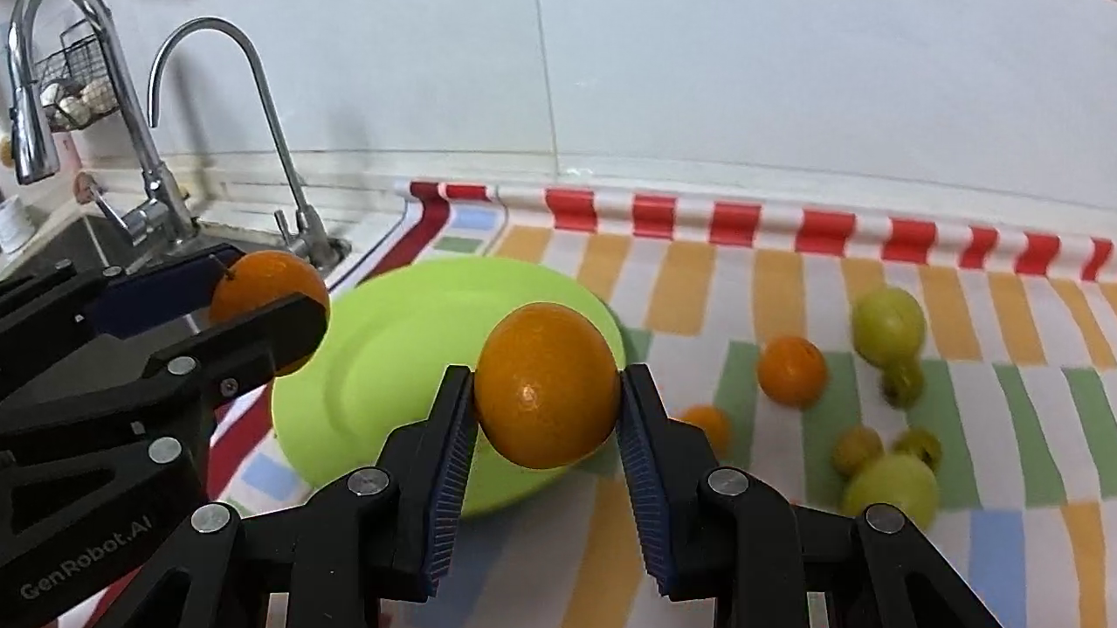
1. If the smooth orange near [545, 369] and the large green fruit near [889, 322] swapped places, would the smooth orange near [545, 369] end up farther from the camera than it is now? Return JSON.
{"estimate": "yes"}
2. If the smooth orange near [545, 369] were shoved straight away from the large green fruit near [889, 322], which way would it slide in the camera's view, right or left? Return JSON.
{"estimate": "left"}
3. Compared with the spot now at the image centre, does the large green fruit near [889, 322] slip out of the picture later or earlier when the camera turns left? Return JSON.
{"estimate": "earlier"}
